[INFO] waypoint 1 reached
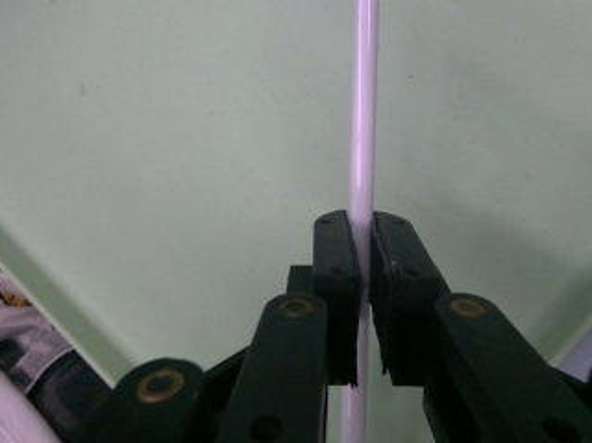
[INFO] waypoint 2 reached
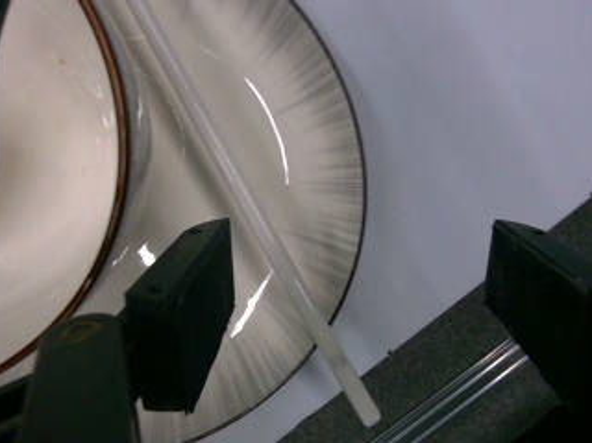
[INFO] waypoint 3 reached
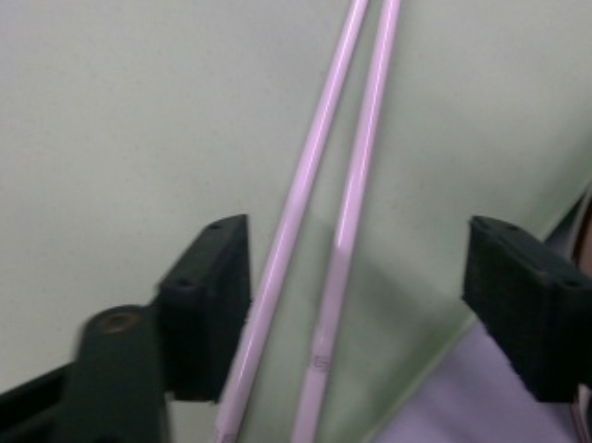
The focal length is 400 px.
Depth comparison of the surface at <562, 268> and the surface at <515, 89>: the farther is the surface at <515, 89>.
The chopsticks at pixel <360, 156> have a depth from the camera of 13 cm.
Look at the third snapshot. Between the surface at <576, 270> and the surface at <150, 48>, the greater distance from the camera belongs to the surface at <150, 48>.
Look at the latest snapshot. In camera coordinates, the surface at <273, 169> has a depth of 13 cm.
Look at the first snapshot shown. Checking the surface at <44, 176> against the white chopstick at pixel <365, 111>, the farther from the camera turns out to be the surface at <44, 176>.
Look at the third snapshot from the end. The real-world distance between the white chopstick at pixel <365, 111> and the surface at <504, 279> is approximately 7 cm.
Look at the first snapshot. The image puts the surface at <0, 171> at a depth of 20 cm.
